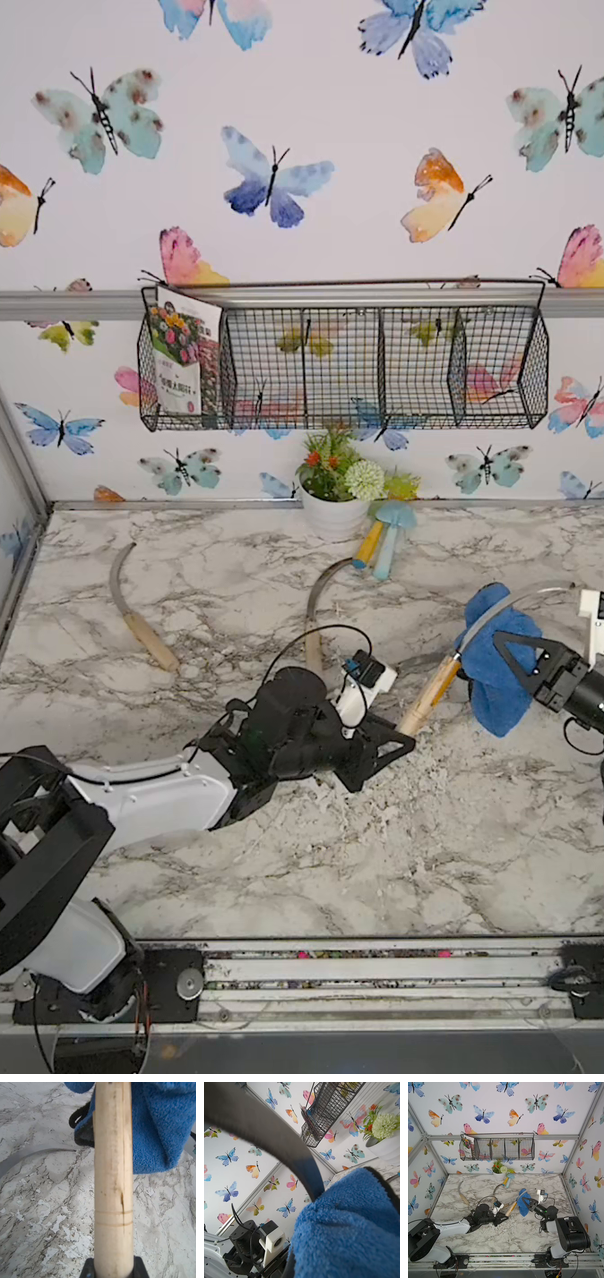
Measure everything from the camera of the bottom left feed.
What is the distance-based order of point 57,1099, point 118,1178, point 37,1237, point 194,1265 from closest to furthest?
1. point 118,1178
2. point 37,1237
3. point 194,1265
4. point 57,1099

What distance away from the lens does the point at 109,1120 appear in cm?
6.8

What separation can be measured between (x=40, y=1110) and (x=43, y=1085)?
0.346 ft

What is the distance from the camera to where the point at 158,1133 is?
10.8 centimetres

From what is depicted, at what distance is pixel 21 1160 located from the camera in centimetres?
23.9

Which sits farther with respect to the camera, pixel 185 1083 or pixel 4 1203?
pixel 4 1203

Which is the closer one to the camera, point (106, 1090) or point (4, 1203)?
point (106, 1090)

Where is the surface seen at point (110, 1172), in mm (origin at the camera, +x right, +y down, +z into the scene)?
(6, -3, 66)

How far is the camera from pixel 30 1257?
0.173 m

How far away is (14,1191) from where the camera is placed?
210 millimetres

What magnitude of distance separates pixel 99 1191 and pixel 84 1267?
0.119 feet

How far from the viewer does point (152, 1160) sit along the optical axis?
118 millimetres

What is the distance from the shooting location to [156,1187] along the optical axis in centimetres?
32.1

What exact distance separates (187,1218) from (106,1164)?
0.320m

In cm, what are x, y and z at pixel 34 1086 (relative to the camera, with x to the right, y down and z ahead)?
(-15.4, -21.4, 36.6)

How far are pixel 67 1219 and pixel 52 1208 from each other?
2.7 centimetres

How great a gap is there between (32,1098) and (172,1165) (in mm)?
344

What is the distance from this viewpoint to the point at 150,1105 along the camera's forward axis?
94 mm

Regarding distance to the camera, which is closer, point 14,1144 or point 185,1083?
point 185,1083

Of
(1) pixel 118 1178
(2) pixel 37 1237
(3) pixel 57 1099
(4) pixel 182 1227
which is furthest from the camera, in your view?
(3) pixel 57 1099

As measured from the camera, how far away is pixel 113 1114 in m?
0.068

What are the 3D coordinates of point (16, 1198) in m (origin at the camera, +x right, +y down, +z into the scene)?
(-0.112, 0.024, 0.205)

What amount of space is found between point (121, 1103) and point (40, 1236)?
18.0 centimetres
